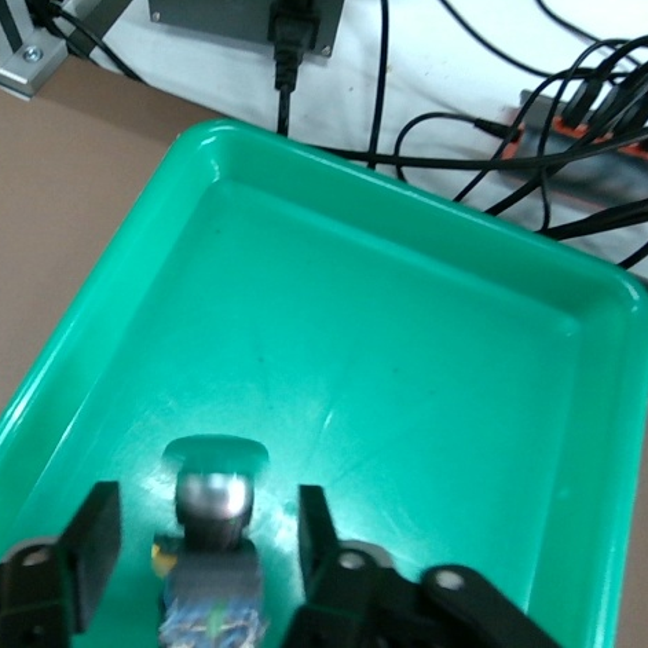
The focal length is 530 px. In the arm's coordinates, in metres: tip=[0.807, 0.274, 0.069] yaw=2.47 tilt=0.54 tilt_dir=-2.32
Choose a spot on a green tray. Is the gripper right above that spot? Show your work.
Green tray: pixel (428, 362)
Where the gripper would land: (211, 514)
Offset right in the picture ≈ 0.104 m
Offset up in the picture ≈ 0.073 m
Picture right, in the arm's axes = (cos(yaw), sin(yaw)) = (cos(2.47), sin(2.47)) = (-0.783, 0.622)
Picture up, in the arm's axes = (-sin(yaw), cos(yaw)) = (-0.622, -0.783)
Move = offset right * picture right + offset up * picture up = 0.104 * (-0.783, 0.622) + 0.073 * (-0.622, -0.783) = (-0.127, 0.008) m
Target = tip + move = (0.807, 0.274) + (-0.127, 0.008) = (0.680, 0.282) m
Length of the move = sqrt((-0.127)^2 + 0.008^2) = 0.127 m
Lined up (within 0.02 m)? 0.127 >= 0.02, so no
